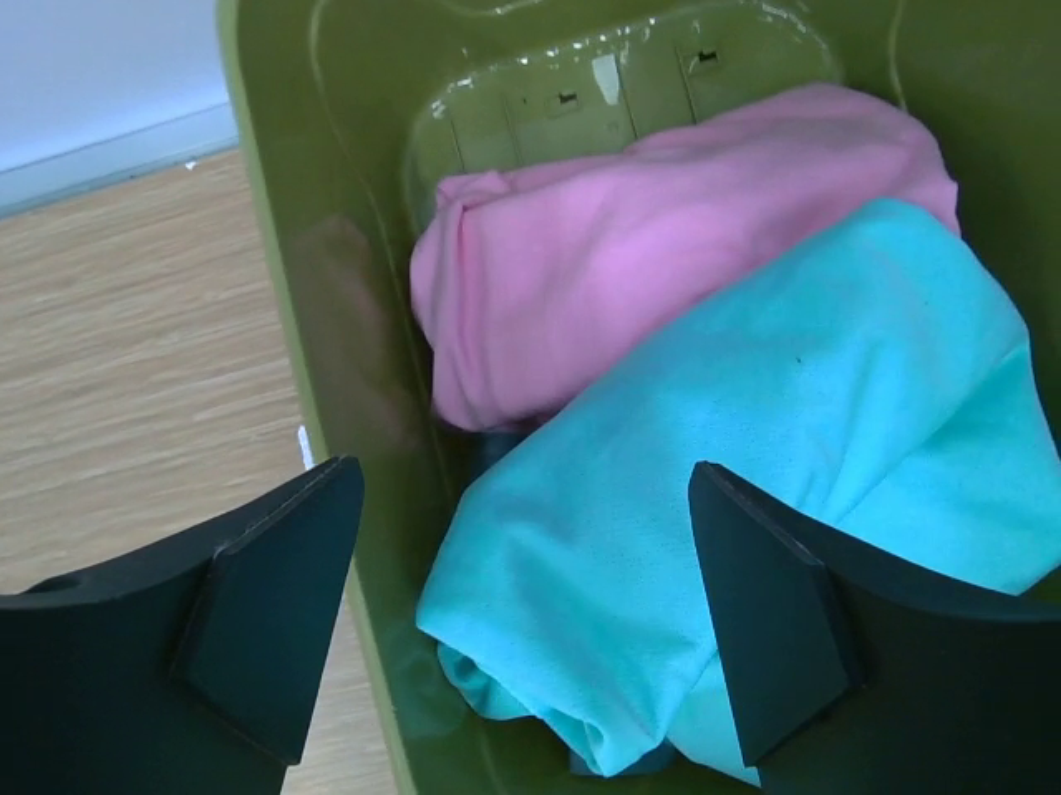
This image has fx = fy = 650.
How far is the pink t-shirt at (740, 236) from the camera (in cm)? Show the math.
Actual span ≈ 21.7 cm
Edge pixels: (417, 318), (954, 182)
Apparent span = √((954 - 417)² + (318 - 182)²) = 554 px
Depth = focal length · actual span / apparent span = 650 · 21.7 / 554 = 25.5 cm
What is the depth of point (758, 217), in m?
0.252
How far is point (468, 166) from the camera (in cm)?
35.5
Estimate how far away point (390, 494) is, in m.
0.244
